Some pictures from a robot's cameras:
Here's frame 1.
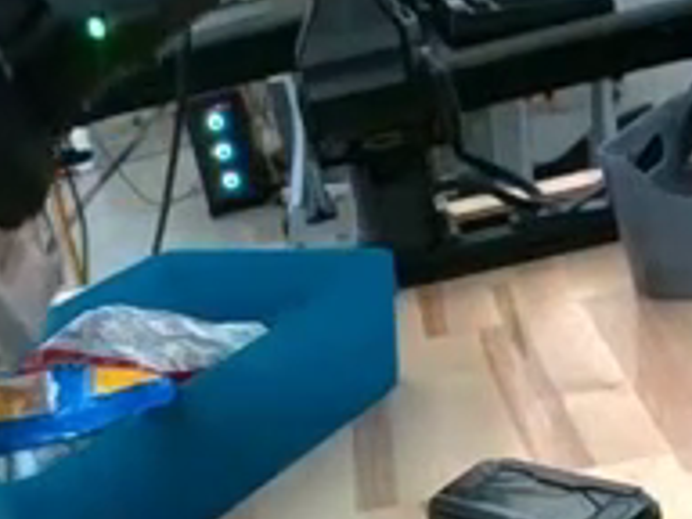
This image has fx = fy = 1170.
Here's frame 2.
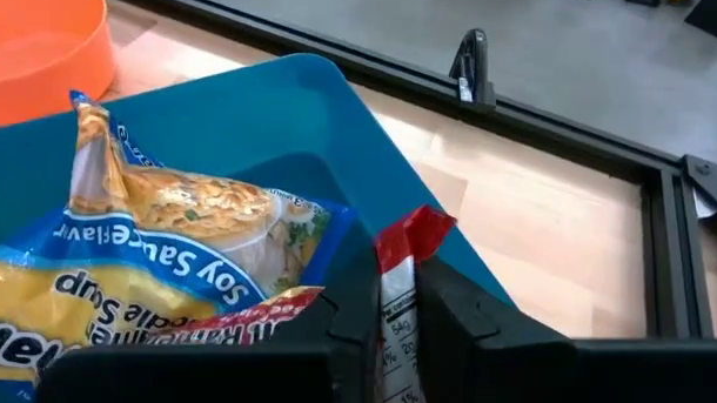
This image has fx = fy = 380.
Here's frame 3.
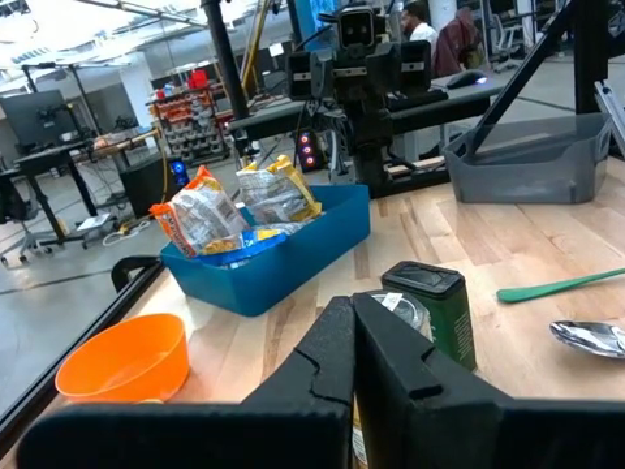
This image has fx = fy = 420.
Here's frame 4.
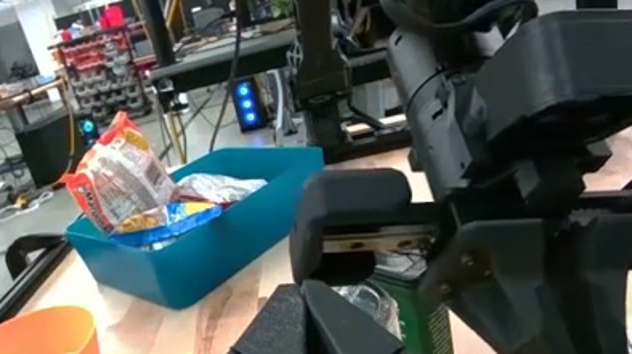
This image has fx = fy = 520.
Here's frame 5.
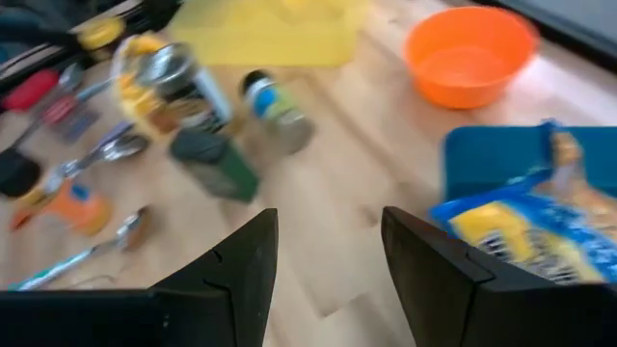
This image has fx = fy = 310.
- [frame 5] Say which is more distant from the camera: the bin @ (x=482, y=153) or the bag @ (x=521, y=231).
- Measured from the camera, the farther of the bin @ (x=482, y=153) and the bag @ (x=521, y=231) is the bin.
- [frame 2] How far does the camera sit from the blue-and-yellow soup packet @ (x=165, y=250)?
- The depth of the blue-and-yellow soup packet @ (x=165, y=250) is 5.4 in.
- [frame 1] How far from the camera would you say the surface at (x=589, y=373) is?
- Relative to the camera, the surface at (x=589, y=373) sits at a depth of 22.6 in.
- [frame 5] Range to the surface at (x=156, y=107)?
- The range from the camera to the surface at (x=156, y=107) is 14.5 in.
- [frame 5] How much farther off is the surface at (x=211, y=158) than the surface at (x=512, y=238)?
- The surface at (x=211, y=158) sits deeper in the scene than the surface at (x=512, y=238), by 3.2 in.
